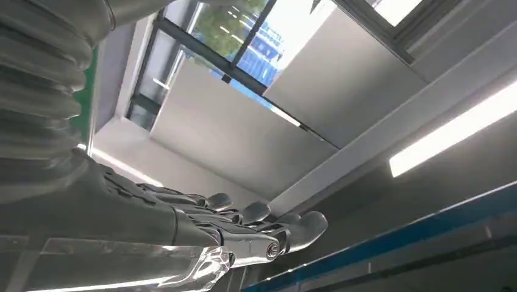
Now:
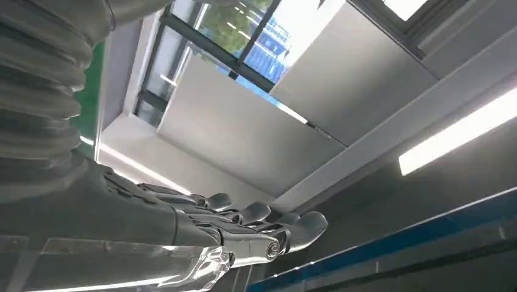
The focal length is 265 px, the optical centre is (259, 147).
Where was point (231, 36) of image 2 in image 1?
[225, 40]
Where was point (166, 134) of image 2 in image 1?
[159, 137]
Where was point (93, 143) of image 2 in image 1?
[86, 146]
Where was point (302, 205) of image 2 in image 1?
[295, 207]
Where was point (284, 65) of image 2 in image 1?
[277, 68]
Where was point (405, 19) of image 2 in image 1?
[394, 25]
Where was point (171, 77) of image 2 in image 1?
[164, 80]
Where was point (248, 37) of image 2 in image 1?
[241, 41]
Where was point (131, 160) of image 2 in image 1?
[124, 163]
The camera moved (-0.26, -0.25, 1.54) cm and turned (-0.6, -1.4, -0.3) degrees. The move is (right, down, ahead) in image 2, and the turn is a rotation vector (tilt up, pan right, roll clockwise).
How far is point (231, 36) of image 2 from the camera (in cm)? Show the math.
Match in image 1: (225, 40)
Lens distortion: small
Without the rotation = (225, 40) rotated by (0.6, 1.4, 0.3) degrees = (232, 37)
Shift in x = 232 - 231 = 1 px, too small to triangulate
Depth ≈ 300.4 cm
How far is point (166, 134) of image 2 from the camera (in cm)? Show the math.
Match in image 1: (159, 137)
Lens distortion: small
Without the rotation = (159, 137) rotated by (0.6, 1.4, 0.3) degrees = (166, 134)
Shift in x = 166 - 166 = 0 px, too small to triangulate
Depth ≈ 391.7 cm
